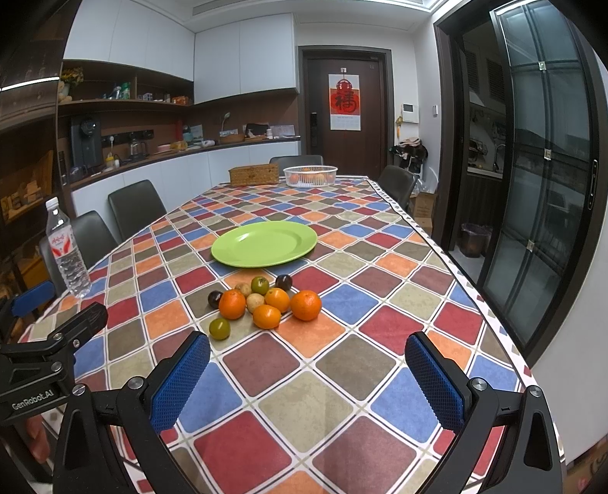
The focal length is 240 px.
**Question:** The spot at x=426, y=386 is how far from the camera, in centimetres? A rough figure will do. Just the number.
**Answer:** 8

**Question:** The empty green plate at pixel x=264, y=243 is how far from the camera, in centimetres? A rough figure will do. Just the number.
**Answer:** 50

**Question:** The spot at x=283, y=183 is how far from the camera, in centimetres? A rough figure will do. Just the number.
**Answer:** 119

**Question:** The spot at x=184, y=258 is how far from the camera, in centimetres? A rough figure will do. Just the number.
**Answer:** 47

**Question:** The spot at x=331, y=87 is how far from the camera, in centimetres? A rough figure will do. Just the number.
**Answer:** 215

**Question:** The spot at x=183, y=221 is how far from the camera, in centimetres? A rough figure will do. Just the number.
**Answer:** 72

